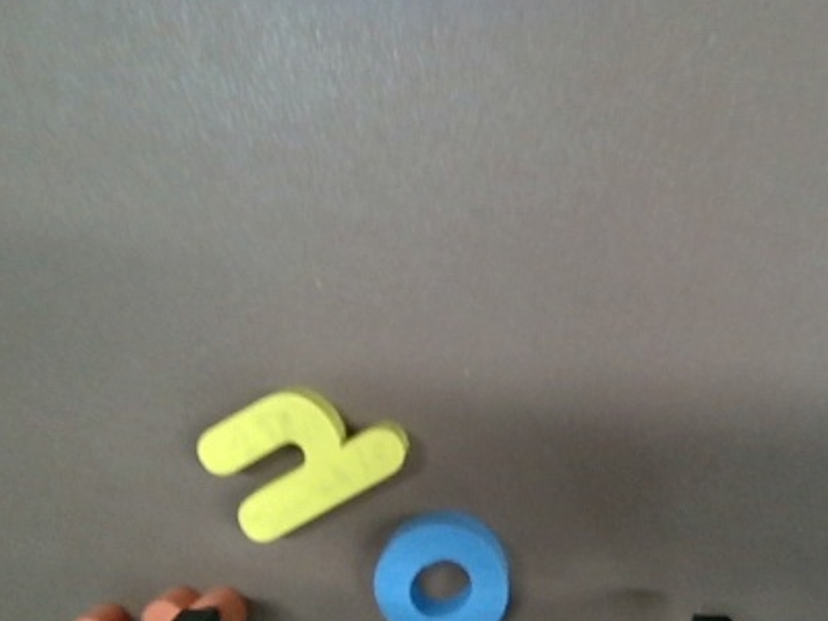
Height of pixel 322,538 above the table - 0.00 meters.
